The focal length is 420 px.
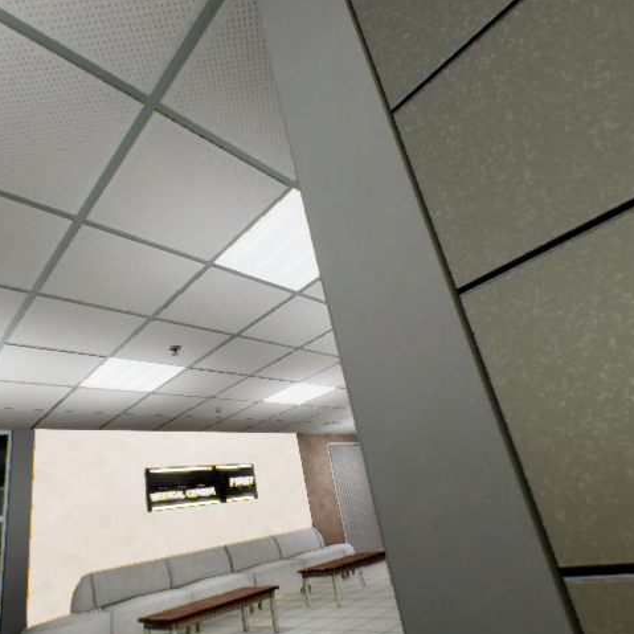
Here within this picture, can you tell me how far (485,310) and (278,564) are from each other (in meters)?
8.00

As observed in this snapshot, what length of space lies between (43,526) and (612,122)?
24.6 ft

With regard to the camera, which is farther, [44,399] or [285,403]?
[285,403]

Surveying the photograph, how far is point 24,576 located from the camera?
5253mm

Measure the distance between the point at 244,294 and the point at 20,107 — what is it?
221cm

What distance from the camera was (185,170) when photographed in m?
2.58

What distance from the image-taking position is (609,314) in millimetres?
687

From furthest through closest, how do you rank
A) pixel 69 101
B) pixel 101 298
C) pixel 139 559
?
pixel 139 559 → pixel 101 298 → pixel 69 101

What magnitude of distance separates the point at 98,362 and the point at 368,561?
5369mm

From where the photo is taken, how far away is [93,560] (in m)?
5.95

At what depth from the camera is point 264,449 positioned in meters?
9.38

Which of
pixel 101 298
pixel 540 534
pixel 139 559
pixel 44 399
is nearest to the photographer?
pixel 540 534

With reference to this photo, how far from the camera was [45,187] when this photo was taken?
245cm

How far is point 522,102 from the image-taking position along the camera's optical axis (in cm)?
86

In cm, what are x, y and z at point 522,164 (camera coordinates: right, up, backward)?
(37, 27, -84)

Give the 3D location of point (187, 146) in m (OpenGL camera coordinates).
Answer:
(-0.74, 0.95, -2.44)

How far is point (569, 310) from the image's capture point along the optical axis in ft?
2.38

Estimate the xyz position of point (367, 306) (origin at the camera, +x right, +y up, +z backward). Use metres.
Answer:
(0.11, 0.02, -0.97)

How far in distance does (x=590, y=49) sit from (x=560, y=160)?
19 cm

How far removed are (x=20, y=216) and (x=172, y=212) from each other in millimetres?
918

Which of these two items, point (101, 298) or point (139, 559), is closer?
point (101, 298)

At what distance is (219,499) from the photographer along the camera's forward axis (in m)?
7.91

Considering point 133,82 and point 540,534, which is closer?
point 540,534
